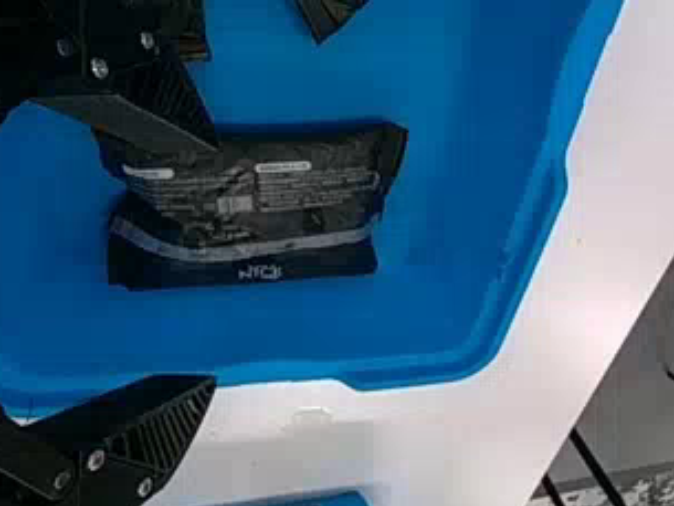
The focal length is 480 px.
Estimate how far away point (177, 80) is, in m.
0.14
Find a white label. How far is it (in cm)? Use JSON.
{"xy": [272, 166], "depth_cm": 20.7}
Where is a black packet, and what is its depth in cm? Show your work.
Location: (257, 213)
Opposite edges: (116, 211), (383, 203)
Size in the image = √((383 − 116)² + (211 − 203)²) = 267 px
Real size ≈ 12.6 cm
Depth = focal length × real size ÷ size in the image = 480 × 12.6 ÷ 267 = 22.7 cm
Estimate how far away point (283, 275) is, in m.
0.25
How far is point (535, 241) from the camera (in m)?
0.21
